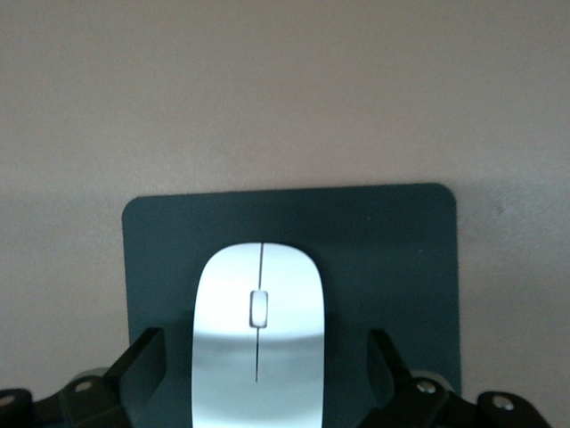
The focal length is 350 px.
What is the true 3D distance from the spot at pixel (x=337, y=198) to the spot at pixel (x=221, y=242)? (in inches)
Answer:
2.4
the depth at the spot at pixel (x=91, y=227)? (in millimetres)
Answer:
171
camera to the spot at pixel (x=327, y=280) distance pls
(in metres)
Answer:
0.169
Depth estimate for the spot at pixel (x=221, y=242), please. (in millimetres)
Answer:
169
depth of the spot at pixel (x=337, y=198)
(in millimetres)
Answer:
168
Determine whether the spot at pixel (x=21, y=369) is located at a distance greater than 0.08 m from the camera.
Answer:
Yep
